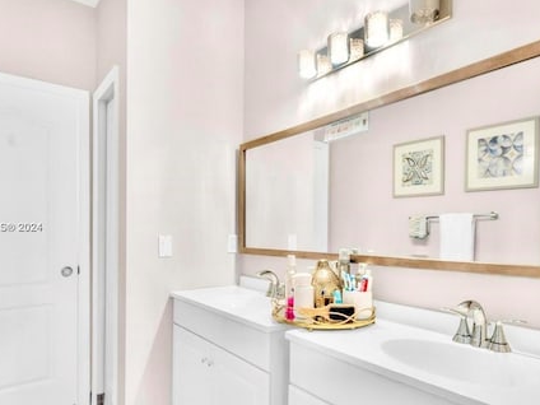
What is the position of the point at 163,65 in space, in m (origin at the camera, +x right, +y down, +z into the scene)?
(-0.58, -0.75, 2.17)

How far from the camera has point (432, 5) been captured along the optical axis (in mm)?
1423

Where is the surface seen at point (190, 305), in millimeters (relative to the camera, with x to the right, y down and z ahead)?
(-400, 521, 1914)

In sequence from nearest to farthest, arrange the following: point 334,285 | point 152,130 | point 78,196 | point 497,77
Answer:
1. point 497,77
2. point 334,285
3. point 152,130
4. point 78,196

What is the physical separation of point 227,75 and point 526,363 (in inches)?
84.0

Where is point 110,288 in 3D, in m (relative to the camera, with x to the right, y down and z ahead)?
(-1.02, 0.55, 2.45)

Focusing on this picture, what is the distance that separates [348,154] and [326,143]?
0.50ft

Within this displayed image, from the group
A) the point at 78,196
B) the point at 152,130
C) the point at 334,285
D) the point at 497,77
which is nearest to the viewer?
the point at 497,77

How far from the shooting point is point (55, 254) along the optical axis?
246 cm

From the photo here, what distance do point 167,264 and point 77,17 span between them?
1.83m

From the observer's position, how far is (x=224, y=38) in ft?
8.07

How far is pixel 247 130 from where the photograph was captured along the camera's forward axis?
95.9 inches

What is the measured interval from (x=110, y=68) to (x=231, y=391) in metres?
1.96

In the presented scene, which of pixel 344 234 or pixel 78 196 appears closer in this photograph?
pixel 344 234

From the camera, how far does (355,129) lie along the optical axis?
1.70 meters

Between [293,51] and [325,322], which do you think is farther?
[293,51]

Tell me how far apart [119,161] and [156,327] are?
923 millimetres

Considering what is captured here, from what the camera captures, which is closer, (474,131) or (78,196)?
(474,131)

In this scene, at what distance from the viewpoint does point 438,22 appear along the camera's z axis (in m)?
1.42

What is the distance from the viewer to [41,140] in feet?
8.10

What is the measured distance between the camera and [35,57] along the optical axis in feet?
8.30

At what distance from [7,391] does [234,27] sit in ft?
8.60

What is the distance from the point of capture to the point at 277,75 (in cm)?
223
